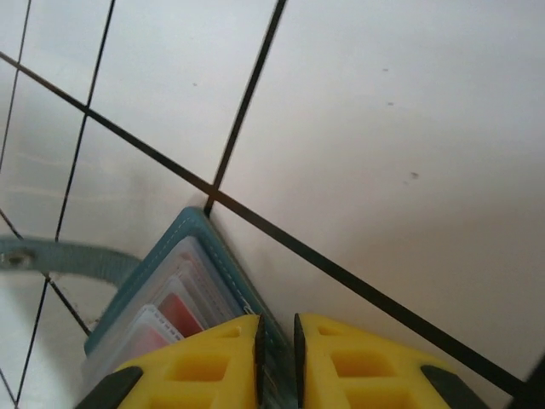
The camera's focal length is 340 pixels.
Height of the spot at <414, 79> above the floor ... 0.000 m
